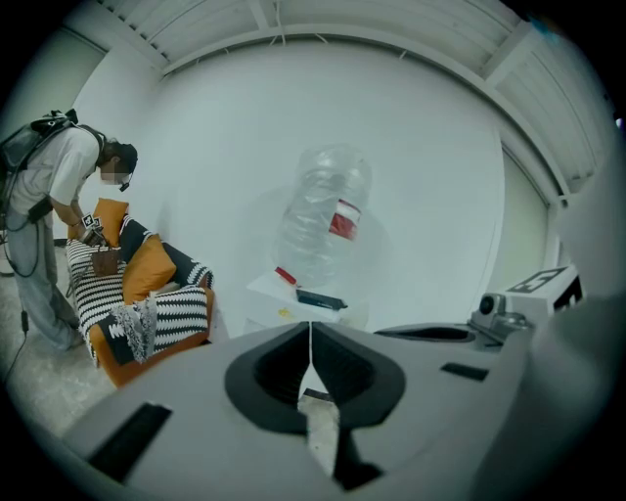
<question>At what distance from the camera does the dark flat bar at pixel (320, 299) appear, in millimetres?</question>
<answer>434 millimetres</answer>
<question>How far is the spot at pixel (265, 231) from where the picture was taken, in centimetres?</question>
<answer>73.7 centimetres</answer>
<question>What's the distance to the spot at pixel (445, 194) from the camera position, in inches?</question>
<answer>24.2 inches</answer>
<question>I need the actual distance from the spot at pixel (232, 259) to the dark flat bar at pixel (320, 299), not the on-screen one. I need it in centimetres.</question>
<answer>58.7 centimetres</answer>
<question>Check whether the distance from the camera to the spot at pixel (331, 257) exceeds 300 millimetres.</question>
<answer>yes</answer>
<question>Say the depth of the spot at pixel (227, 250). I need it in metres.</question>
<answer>0.769 metres</answer>
